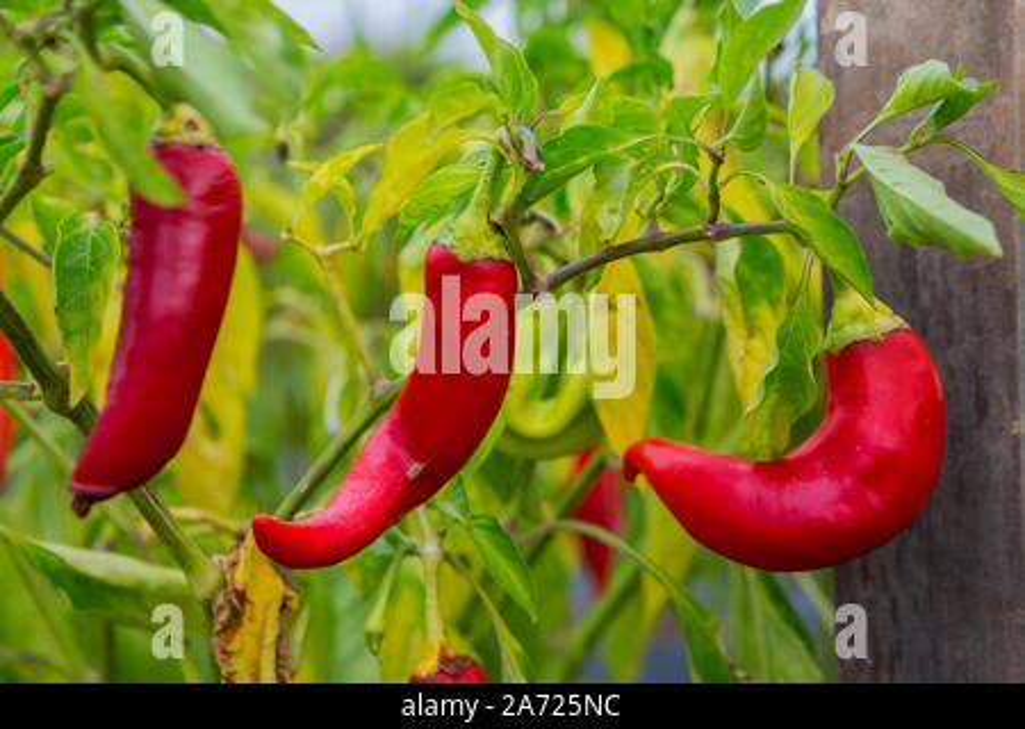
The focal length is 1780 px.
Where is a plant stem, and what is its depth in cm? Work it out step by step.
Location: (661, 244)
Edge pixels: (545, 276), (789, 224)
Size in pixels = √((789 - 545)² + (276 - 224)²) = 249 px
Physical size ≈ 8.5 cm
Distance from the camera = focal length × physical size / size in pixels = 1780 × 8.5 / 249 = 60.8 cm
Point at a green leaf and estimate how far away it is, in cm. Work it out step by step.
Location: (83, 290)
Edge pixels: (76, 402), (87, 215)
Size in pixels = √((87 - 76)² + (402 - 215)²) = 187 px
Physical size ≈ 6.1 cm
Distance from the camera = focal length × physical size / size in pixels = 1780 × 6.1 / 187 = 58.1 cm
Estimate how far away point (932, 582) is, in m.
0.713
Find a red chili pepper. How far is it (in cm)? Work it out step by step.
Location: (162, 324)
Edge pixels: (85, 511), (212, 146)
Size in pixels = √((212 - 85)² + (511 - 146)²) = 386 px
Physical size ≈ 11.7 cm
Distance from the camera = focal length × physical size / size in pixels = 1780 × 11.7 / 386 = 54.0 cm
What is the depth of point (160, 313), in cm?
53.8
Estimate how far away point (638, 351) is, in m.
0.696
